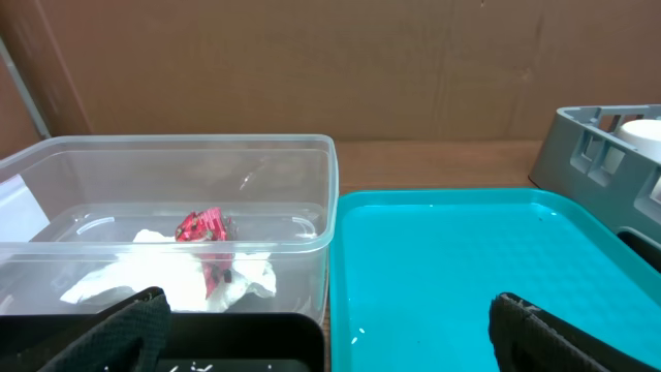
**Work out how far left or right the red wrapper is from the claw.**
12.0 centimeters to the left

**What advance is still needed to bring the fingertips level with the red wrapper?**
19.1 centimeters

